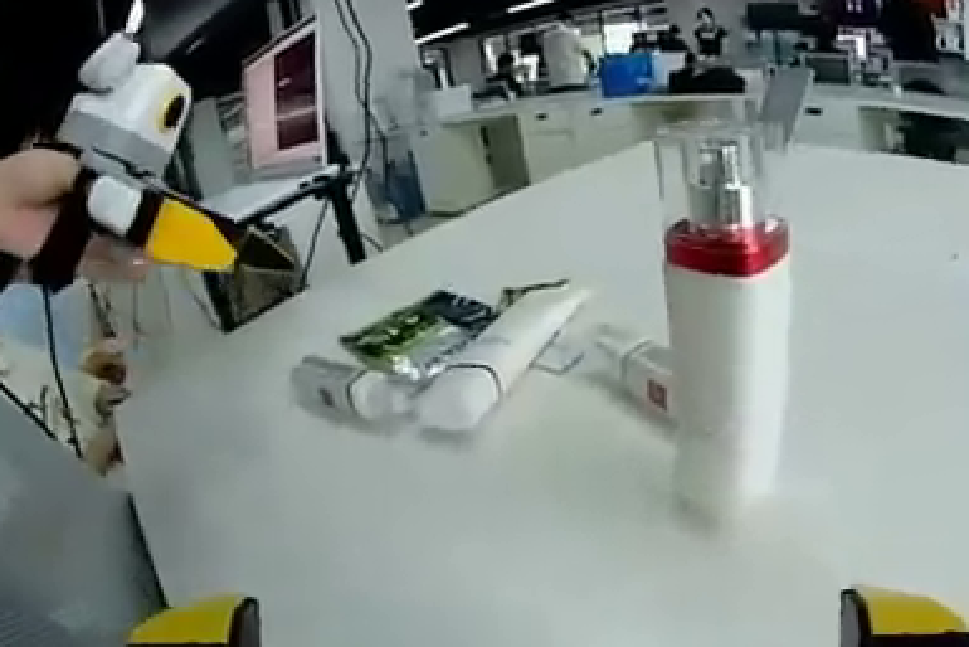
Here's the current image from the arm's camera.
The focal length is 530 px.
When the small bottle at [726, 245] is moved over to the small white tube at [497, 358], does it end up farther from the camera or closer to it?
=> farther
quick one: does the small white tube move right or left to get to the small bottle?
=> right
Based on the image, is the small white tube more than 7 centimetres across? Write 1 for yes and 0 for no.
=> 0
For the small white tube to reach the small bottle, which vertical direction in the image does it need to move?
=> up
